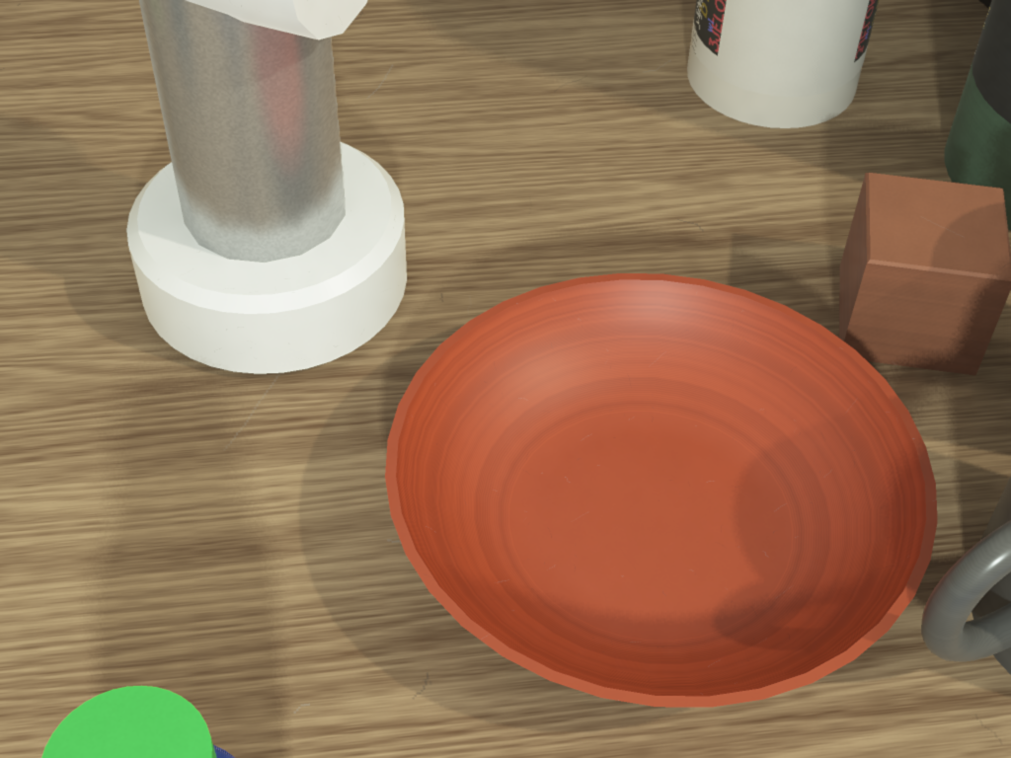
<question>how far away is the spot at (766,125) from the camera in this shot</question>
<answer>About 0.536 m</answer>
<question>Next, the distance between the bowl at (661,490) and the block at (924,272).</question>
<answer>About 0.105 m</answer>
<question>Let me know the depth of the bowl at (661,490).</question>
<answer>About 0.410 m</answer>
<question>Work out how far the spot at (242,546) is from the camera's viewpoint.</question>
<answer>About 0.398 m</answer>
<question>nearer the camera? the spot at (772,353) or the spot at (163,140)</question>
<answer>The spot at (772,353)</answer>
<question>Estimate depth: the block at (924,272).</question>
<answer>About 0.420 m</answer>
<question>the depth at the spot at (382,465)?</question>
<answer>About 0.419 m</answer>
